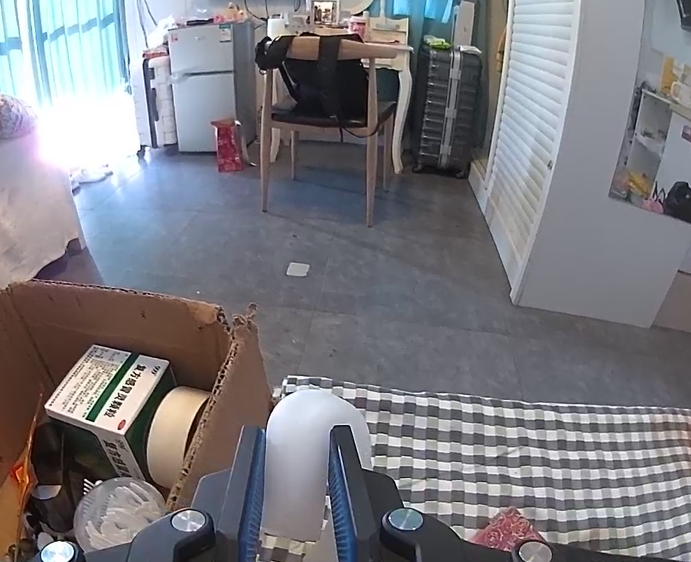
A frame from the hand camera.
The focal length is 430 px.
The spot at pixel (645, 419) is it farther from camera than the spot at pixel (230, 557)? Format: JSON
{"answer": true}
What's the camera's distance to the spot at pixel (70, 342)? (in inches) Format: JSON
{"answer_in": 11.9}
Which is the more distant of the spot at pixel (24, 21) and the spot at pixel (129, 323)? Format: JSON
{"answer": "spot at pixel (24, 21)"}
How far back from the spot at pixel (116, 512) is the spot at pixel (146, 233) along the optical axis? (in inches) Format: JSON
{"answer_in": 55.3}
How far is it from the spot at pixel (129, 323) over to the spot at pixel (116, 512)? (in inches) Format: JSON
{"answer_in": 5.5}
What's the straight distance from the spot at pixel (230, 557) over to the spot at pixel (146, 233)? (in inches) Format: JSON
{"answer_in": 68.6}
